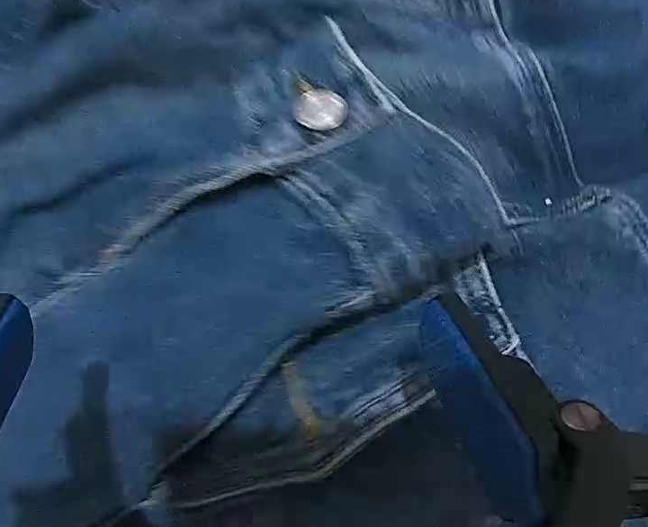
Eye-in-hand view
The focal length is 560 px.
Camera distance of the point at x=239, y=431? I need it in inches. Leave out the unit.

7

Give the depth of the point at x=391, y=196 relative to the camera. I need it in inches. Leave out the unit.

7

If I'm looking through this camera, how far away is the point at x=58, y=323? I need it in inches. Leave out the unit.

7

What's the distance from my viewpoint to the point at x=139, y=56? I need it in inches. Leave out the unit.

7

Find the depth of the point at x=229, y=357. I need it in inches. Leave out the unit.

7

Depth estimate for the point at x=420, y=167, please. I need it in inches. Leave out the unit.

7

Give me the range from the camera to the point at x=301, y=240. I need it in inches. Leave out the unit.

7

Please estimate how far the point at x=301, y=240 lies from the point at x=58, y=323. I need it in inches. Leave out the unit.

4

